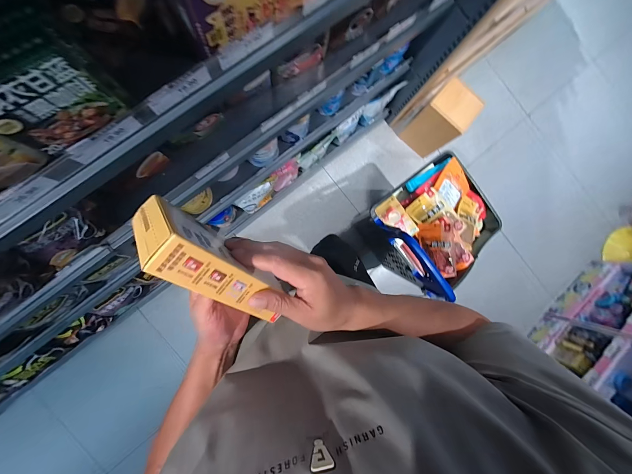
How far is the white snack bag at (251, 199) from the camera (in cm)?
118.7
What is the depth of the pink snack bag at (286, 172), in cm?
121.3
